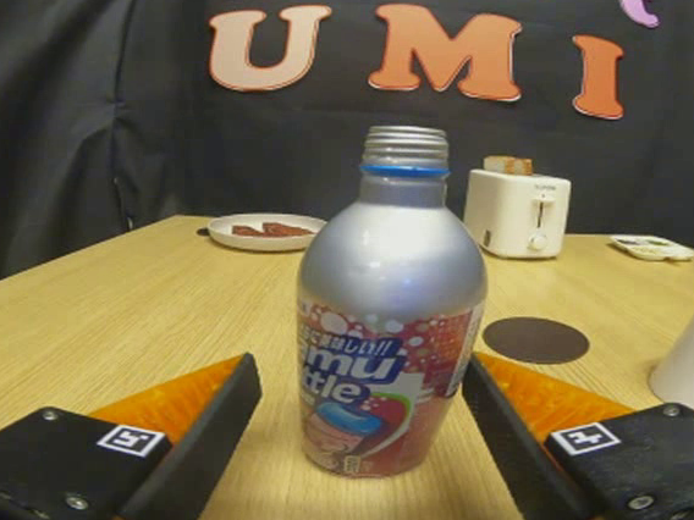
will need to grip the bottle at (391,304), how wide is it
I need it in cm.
The bottle at (391,304) measures 6 centimetres across.

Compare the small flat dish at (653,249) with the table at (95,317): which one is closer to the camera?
In this photo, of the small flat dish at (653,249) and the table at (95,317), the one closer to the camera is the table.

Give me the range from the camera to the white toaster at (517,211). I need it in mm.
Looking through the camera, the white toaster at (517,211) is about 553 millimetres away.

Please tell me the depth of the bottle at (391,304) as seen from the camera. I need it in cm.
The camera is separated from the bottle at (391,304) by 12 centimetres.

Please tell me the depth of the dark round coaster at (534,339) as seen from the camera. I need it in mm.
In this image, the depth of the dark round coaster at (534,339) is roughly 297 millimetres.

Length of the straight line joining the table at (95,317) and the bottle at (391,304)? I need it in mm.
The distance of the table at (95,317) from the bottle at (391,304) is about 315 millimetres.

